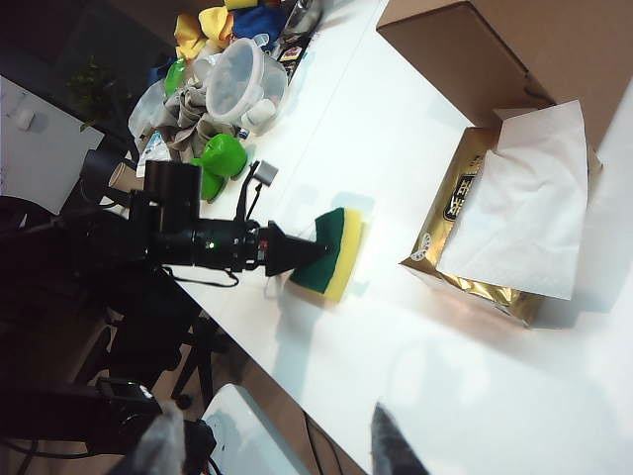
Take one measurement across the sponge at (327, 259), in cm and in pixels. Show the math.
Actual size ≈ 10.8 cm
Opposite edges: (314, 290), (351, 208)
Size in pixels = sqrt((351 - 314)^2 + (290 - 208)^2) = 90 px
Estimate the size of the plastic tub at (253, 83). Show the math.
Actual size ≈ 14.5 cm
Opposite edges: (231, 123), (260, 48)
Size in pixels = sqrt((260 - 231)^2 + (123 - 48)^2) = 80 px
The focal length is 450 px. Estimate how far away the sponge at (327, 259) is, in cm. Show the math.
Depth = focal length * actual size / size in pixels = 450 * 10.8 / 90 = 54.0 cm
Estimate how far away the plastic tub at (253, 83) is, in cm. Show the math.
Depth = focal length * actual size / size in pixels = 450 * 14.5 / 80 = 81.6 cm
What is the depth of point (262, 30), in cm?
96.1
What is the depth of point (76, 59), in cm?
334.9
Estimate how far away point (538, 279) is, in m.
0.295
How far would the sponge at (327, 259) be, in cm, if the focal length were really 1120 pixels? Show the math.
Depth = focal length * actual size / size in pixels = 1120 * 10.8 / 90 = 134.4 cm
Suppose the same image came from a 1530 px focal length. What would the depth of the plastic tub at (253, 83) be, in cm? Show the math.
Depth = focal length * actual size / size in pixels = 1530 * 14.5 / 80 = 277.3 cm
